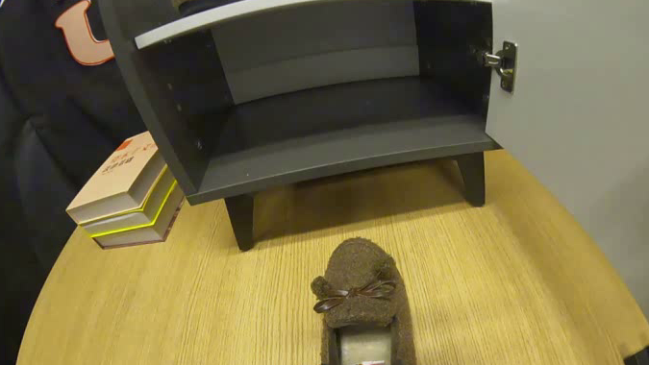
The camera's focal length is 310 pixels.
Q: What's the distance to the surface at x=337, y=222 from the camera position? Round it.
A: approx. 42cm
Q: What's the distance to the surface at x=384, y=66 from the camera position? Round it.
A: approx. 55cm
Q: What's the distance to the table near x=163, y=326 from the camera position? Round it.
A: approx. 31cm
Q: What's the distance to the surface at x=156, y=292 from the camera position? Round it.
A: approx. 36cm
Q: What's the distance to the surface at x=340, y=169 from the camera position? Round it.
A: approx. 32cm
